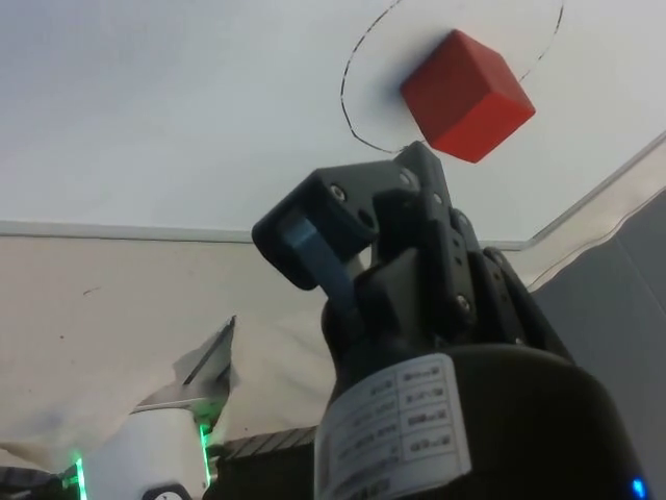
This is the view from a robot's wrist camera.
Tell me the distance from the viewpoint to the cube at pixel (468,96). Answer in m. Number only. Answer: 0.358
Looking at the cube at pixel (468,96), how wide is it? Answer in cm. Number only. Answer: 6.7
